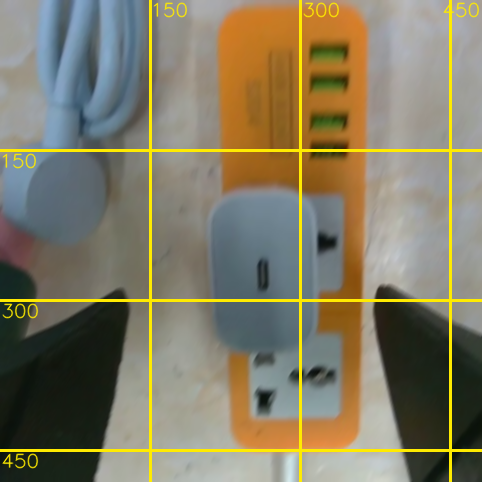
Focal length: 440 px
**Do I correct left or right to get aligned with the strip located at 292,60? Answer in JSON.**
{"answer": "right"}

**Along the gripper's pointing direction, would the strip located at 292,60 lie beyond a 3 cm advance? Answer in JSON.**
{"answer": true}

